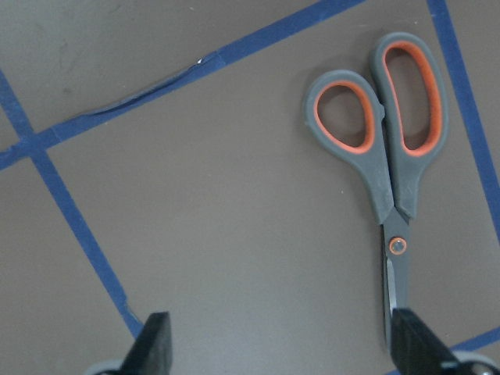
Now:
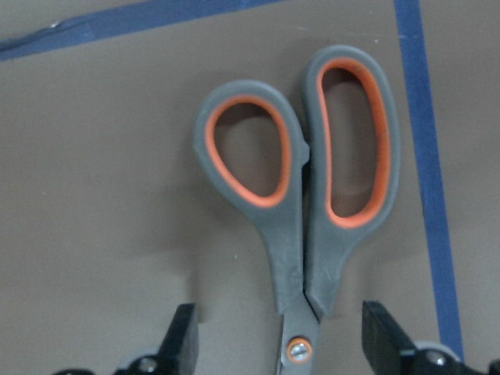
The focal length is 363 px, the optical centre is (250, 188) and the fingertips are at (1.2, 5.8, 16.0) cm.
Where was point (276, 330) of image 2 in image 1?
[378, 236]
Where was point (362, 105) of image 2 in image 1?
[413, 69]
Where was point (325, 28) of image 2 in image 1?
[378, 21]
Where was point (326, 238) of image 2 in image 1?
[405, 165]
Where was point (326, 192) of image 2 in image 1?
[400, 134]
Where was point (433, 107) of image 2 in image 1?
[463, 60]
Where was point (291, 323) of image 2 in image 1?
[389, 229]
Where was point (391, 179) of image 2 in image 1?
[443, 116]
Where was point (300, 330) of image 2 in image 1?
[396, 232]
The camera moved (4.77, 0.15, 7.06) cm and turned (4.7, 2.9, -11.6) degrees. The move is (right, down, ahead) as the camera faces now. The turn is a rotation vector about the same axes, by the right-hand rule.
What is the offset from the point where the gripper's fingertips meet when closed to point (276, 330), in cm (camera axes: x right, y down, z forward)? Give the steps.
Match in image 1: (378, 236)
Lens distortion: small
Without the rotation = (378, 236) rotated by (-4.7, -2.9, 11.6) degrees = (345, 289)
Parallax in x = 345 - 276 = 69 px
Pixels from centre = 345 - 250 = 95 px
Depth = (focal length * move right - pixels from centre * move ahead) / parallax = (363 * 4.77 - 95 * 7.06) / 69 = (1731.51 - 670.7) / 69 = 1060.81 / 69 = 15.4 cm
Right of the camera = (x - centre x) * depth / focal length = (276 - 250) * 15.4 / 363 = 1.1 cm
Down from the camera = (y - centre y) * depth / focal length = (330 - 188) * 15.4 / 363 = 6.0 cm
Offset = (right, down, depth) - fingertips = (1.1, 6.0, 15.4) - (1.2, 5.8, 16.0) = (-0.1, 0.2, -0.6) cm
Would closing now pinch that exact spot? yes
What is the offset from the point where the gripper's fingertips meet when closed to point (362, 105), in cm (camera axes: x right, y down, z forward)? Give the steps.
Match in image 1: (413, 69)
Lens distortion: small
Without the rotation = (413, 69) rotated by (-4.7, -2.9, 11.6) degrees = (405, 135)
Parallax in x = 405 - 362 = 43 px
Pixels from centre = 405 - 250 = 155 px
Depth = (focal length * move right - pixels from centre * move ahead) / parallax = (363 * 4.77 - 155 * 7.06) / 43 = (1731.51 - 1094.3) / 43 = 637.21 / 43 = 14.8 cm
Right of the camera = (x - centre x) * depth / focal length = (362 - 250) * 14.8 / 363 = 4.6 cm
Down from the camera = (y - centre y) * depth / focal length = (105 - 188) * 14.8 / 363 = -3.4 cm
Offset = (right, down, depth) - fingertips = (4.6, -3.4, 14.8) - (1.2, 5.8, 16.0) = (3.4, -9.2, -1.2) cm
Would closing now pinch that exact spot? no
